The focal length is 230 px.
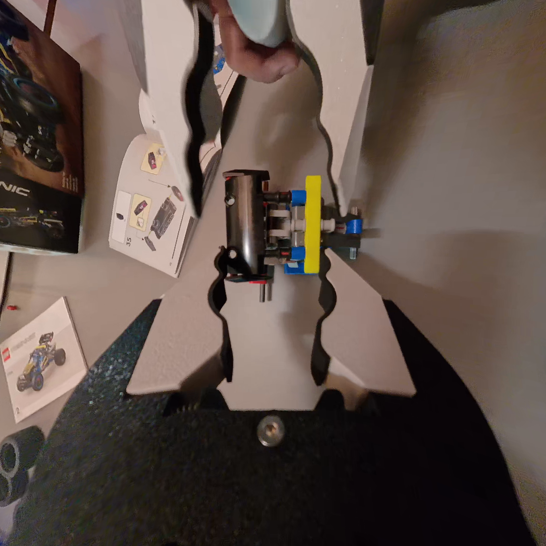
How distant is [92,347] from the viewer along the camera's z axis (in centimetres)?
25.9

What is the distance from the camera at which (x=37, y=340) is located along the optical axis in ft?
0.937

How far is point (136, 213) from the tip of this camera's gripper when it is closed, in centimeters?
17.8

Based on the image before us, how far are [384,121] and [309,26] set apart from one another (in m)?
0.120

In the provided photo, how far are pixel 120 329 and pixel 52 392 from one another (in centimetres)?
12.3

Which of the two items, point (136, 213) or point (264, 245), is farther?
point (136, 213)

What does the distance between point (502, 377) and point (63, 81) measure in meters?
0.517

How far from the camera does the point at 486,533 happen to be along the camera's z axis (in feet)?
0.125

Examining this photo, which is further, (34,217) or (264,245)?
(34,217)

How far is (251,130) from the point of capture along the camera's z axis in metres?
0.219

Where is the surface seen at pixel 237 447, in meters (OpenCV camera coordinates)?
(-0.007, 0.036, 0.047)

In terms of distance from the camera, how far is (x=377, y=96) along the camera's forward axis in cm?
18.5

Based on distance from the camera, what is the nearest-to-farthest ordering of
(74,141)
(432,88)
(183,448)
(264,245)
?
(183,448), (264,245), (432,88), (74,141)

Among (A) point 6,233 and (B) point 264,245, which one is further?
(A) point 6,233

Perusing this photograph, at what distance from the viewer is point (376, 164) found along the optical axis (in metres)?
0.181

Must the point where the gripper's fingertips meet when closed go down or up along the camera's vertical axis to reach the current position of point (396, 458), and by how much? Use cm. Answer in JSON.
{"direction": "down", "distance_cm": 5.2}

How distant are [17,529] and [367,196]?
0.468 m

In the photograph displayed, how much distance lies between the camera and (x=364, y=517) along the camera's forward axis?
1.54 inches

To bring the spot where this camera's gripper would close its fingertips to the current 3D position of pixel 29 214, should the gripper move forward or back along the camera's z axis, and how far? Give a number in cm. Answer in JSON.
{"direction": "forward", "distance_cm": 8.0}

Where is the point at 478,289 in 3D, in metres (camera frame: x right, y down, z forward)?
(0.137, 0.011, 0.153)

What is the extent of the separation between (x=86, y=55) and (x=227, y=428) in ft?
1.564

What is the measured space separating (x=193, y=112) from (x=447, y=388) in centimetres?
15.6

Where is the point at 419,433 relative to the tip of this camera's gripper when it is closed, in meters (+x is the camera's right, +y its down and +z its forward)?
(0.034, 0.052, -0.100)

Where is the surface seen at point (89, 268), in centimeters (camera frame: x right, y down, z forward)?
(-21.8, -0.5, 27.2)

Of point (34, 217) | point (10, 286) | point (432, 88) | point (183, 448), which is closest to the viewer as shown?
point (183, 448)

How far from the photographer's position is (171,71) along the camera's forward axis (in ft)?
0.349

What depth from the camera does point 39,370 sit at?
27.9 centimetres
